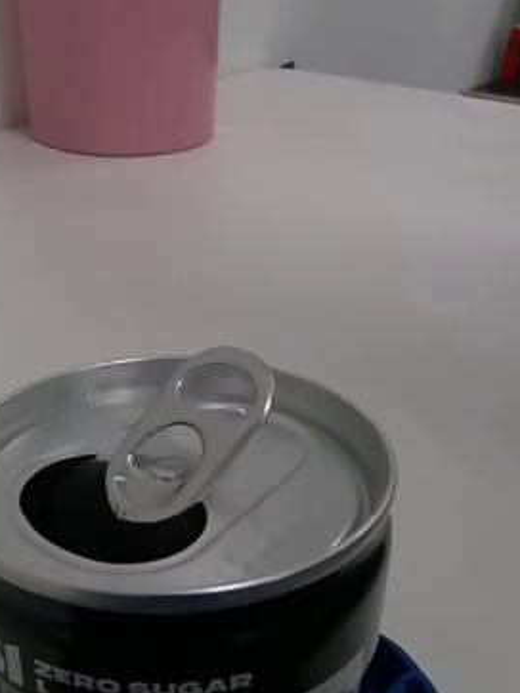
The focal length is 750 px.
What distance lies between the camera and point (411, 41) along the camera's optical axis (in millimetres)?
1195

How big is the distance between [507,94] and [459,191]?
3.551ft

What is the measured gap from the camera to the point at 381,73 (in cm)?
115.0

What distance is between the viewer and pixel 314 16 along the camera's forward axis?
3.119 ft

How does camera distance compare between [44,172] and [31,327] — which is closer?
[31,327]

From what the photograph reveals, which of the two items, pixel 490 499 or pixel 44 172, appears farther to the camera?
pixel 44 172

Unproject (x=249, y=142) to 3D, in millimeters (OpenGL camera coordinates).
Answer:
(-10, 164, -620)

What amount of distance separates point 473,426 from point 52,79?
1.397 feet

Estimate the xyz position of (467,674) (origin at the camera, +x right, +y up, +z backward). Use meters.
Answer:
(0.050, -0.080, -0.182)

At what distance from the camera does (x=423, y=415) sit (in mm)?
281

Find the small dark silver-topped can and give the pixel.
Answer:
(174, 625)

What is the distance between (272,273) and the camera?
15.40 inches

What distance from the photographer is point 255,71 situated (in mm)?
878

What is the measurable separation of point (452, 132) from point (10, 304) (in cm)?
45.9

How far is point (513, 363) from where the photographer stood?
0.320 metres

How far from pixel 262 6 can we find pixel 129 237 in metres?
0.539

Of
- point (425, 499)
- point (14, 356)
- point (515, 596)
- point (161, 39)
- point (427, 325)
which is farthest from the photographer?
point (161, 39)

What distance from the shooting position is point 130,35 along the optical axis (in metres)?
0.530
